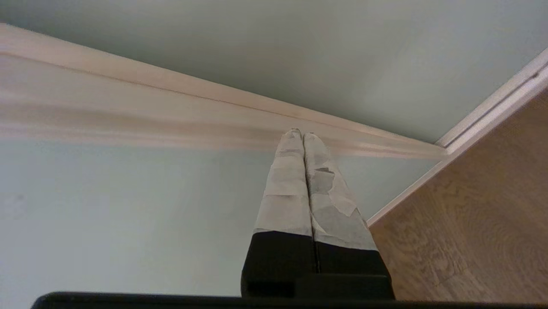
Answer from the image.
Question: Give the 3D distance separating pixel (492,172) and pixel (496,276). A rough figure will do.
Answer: 271 mm

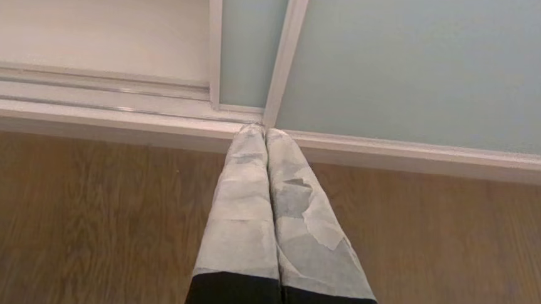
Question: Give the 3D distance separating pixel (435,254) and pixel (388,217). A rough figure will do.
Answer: 110 mm

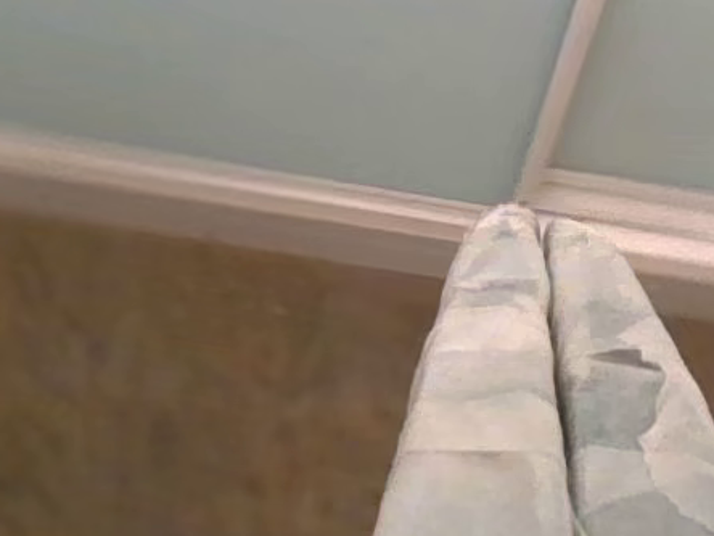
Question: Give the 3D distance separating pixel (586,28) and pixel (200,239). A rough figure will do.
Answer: 366 mm

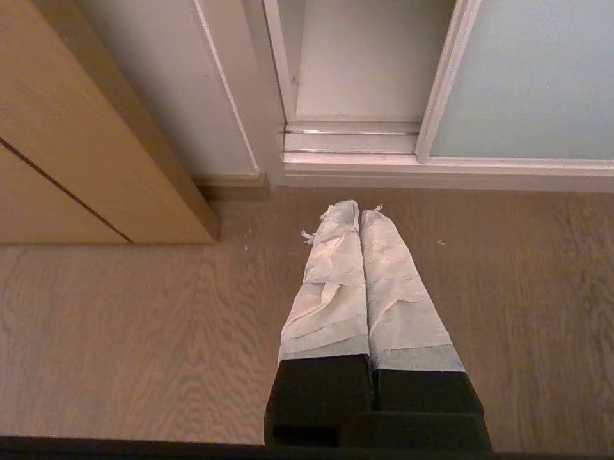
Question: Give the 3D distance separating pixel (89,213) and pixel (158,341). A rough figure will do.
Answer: 249 mm

